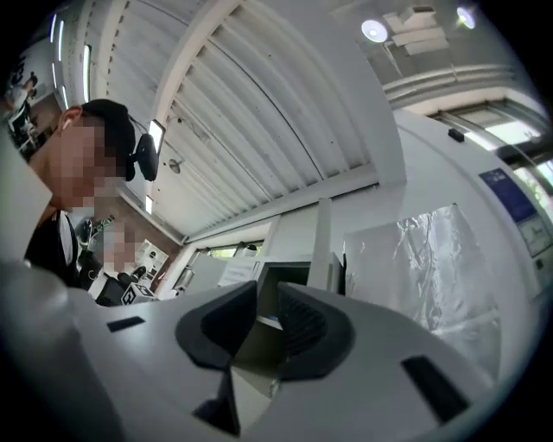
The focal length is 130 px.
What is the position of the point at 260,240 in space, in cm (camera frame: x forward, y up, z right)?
(205.2, -33.6, -18.4)

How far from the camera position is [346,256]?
1.249 ft

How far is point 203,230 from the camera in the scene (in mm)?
3200

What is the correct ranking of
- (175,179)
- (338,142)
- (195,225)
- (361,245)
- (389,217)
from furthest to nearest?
1. (195,225)
2. (175,179)
3. (338,142)
4. (389,217)
5. (361,245)

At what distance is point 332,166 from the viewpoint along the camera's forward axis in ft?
3.835

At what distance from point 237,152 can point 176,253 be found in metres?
4.403

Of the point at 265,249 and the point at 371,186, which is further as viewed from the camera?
the point at 265,249

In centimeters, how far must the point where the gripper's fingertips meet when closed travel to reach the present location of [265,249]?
124.8

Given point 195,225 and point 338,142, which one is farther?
point 195,225

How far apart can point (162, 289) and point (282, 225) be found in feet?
13.227

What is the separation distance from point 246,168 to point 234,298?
1.579 m

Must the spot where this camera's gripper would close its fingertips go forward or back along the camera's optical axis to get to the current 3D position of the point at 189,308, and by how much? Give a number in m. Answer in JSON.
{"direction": "back", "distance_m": 0.048}

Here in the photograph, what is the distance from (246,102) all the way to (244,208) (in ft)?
4.787

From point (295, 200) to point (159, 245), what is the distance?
15.355 feet

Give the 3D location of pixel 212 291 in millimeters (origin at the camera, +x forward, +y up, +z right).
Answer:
(83, -52, -43)

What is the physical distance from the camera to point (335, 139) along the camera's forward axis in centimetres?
97.0

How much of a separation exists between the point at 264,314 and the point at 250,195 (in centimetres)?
156.5

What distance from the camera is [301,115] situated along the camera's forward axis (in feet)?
2.982

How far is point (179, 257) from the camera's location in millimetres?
3618

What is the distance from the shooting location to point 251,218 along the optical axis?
1.898 metres

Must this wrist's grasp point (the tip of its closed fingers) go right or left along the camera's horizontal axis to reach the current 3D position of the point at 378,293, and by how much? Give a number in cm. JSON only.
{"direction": "right", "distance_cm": 28.7}

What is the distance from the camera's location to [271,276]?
0.545 m

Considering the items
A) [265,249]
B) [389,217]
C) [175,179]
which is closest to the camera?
[389,217]

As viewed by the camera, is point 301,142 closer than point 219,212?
Yes

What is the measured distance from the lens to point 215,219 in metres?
2.644

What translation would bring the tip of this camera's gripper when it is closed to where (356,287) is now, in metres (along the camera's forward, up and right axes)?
(0.197, -0.137, 0.243)

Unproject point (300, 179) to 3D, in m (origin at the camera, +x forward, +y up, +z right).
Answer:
(1.387, 0.446, 0.312)
